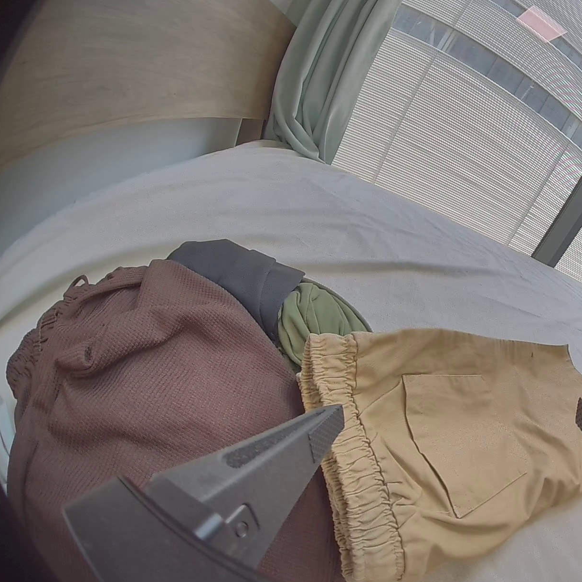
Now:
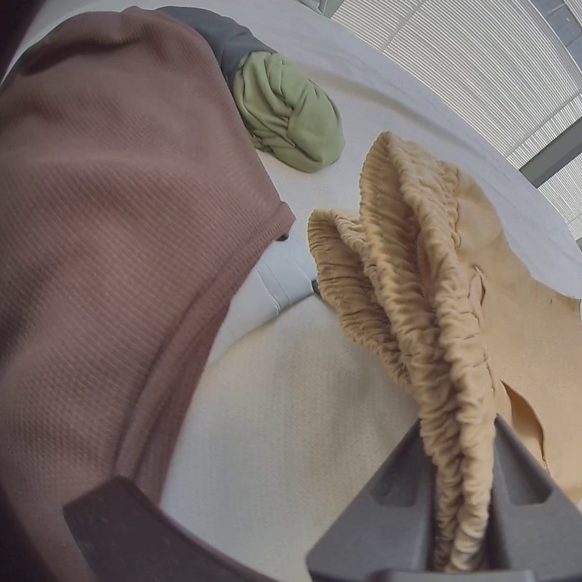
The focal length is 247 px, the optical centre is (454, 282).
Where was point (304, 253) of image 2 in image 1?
hidden
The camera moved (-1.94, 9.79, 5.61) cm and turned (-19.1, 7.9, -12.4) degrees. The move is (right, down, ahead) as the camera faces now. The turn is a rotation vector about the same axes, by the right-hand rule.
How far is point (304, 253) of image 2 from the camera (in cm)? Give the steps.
Same point in image 1: hidden, so can't triangulate
Depth by eye ≈ 13.4 cm
